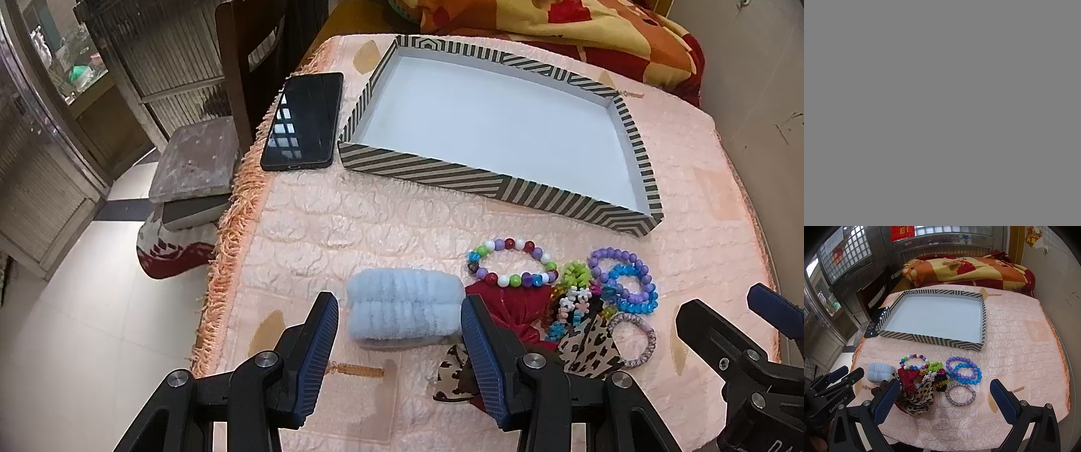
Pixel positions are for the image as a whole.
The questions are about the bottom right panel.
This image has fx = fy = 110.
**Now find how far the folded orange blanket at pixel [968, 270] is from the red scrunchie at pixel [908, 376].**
46.3 cm

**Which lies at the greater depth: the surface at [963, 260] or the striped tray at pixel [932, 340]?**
the surface at [963, 260]

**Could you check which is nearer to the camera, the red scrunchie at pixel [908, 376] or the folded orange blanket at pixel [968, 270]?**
the red scrunchie

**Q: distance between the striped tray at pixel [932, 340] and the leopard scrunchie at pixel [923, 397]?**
13.7 cm

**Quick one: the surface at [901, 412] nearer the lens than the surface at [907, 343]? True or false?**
true

